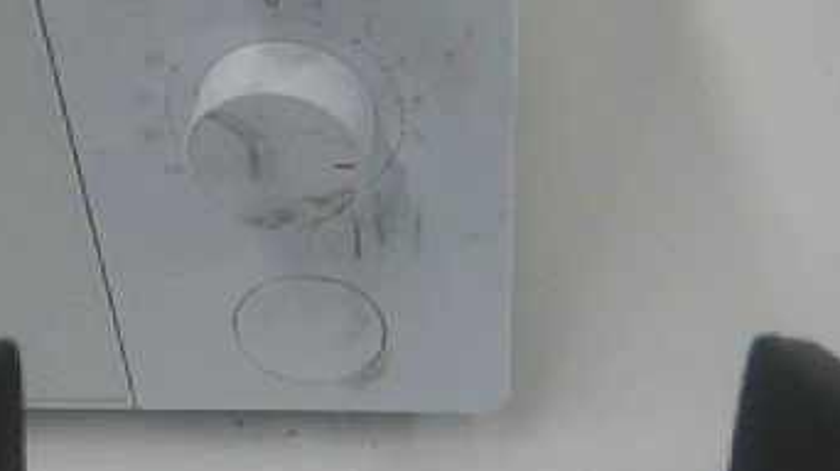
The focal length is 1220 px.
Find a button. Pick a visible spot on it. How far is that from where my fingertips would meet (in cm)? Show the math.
Where the fingertips would meet: pixel (383, 424), depth ≈ 12.0 cm
Button: pixel (310, 329), depth ≈ 28.8 cm
Ahead = object depth − fingertip depth = 28.8 − 12.0 = 16.8 cm
Right of the fingertips ≈ -1.7 cm
Down from the fingertips ≈ 2.1 cm
Total distance = √(ahead² + right² + down²) = √(16.8² + (-1.7)² + 2.1²) = 17.0 cm
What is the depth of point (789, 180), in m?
0.40
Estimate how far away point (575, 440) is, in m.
0.32
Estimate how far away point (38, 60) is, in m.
0.25
